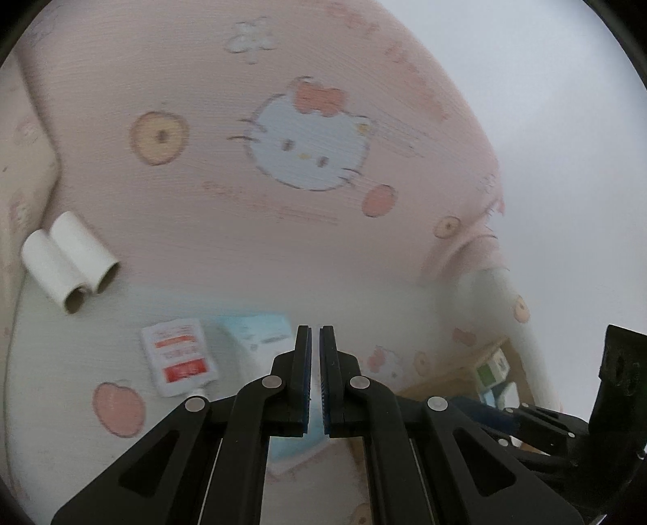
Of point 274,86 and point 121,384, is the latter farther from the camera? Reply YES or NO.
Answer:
NO
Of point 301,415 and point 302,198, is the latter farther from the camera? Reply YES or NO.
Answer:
YES
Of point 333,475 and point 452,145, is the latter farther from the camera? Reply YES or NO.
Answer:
YES
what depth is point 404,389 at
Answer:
approx. 399 millimeters
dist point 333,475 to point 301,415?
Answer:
approx. 274 millimeters
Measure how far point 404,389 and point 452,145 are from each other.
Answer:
approx. 468 millimeters
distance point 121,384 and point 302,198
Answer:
approx. 336 millimeters
